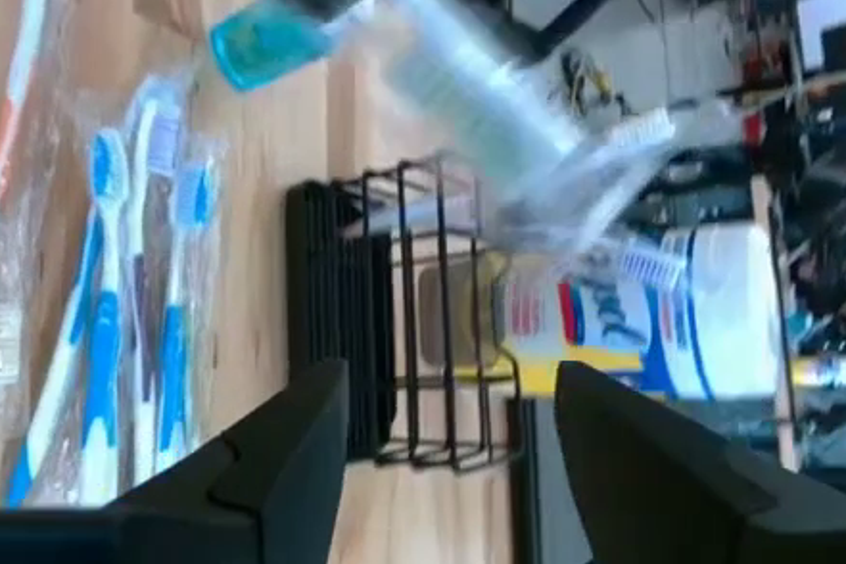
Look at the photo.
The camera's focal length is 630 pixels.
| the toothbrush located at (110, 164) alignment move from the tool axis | Left by 12.2cm and up by 1.2cm |
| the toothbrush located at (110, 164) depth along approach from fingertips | 14.7cm |
